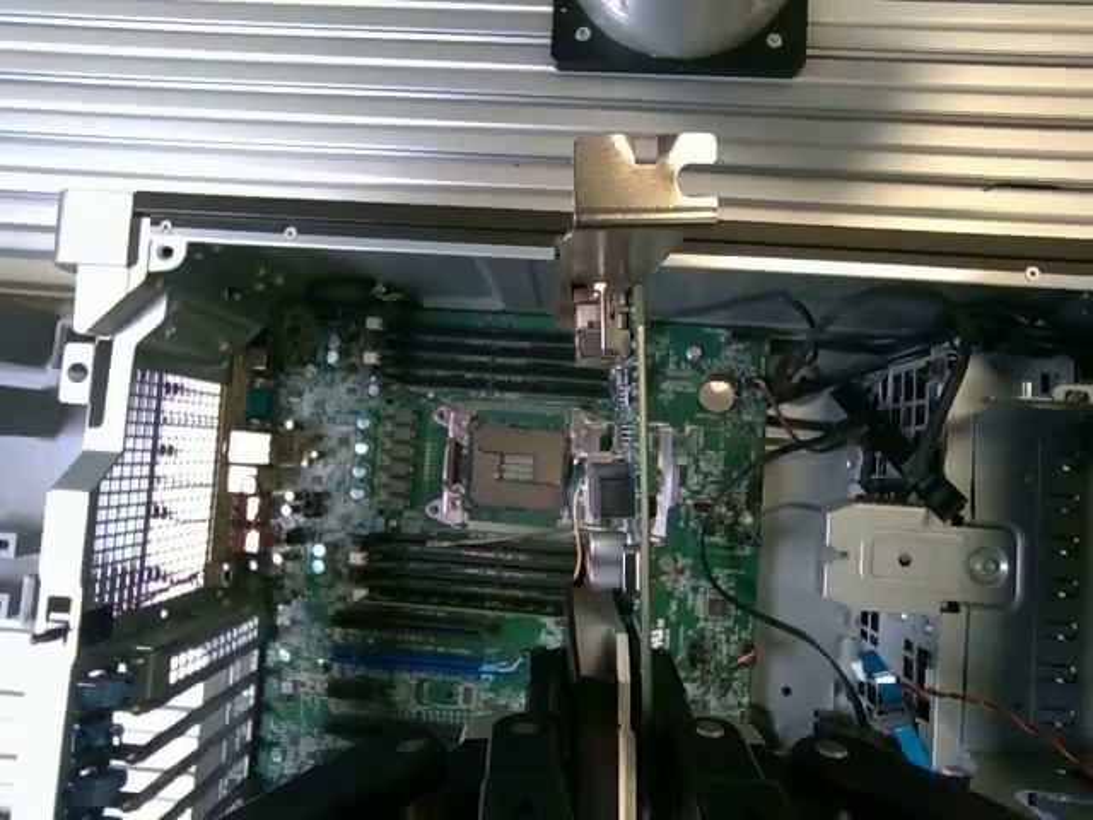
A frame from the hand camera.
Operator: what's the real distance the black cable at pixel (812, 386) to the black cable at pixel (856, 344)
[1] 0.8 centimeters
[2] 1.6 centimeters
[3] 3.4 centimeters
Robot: [3] 3.4 centimeters
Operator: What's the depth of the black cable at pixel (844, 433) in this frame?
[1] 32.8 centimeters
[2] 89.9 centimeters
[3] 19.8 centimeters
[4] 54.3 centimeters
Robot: [1] 32.8 centimeters
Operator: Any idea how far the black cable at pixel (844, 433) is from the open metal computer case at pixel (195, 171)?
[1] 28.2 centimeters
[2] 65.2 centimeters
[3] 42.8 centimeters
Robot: [3] 42.8 centimeters
